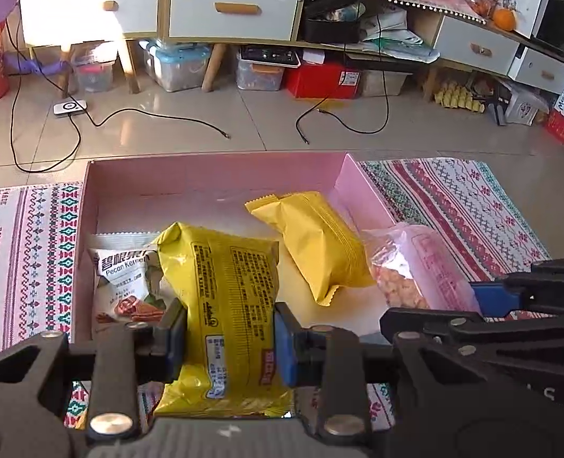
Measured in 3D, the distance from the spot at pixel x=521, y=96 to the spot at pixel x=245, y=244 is 1.835m.
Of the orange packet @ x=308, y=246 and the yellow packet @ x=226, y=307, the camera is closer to the yellow packet.
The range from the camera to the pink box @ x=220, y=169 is 0.359m.
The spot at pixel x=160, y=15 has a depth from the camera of 0.913m.
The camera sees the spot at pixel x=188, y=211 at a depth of 0.350m.
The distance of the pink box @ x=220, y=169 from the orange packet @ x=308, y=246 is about 0.117m.
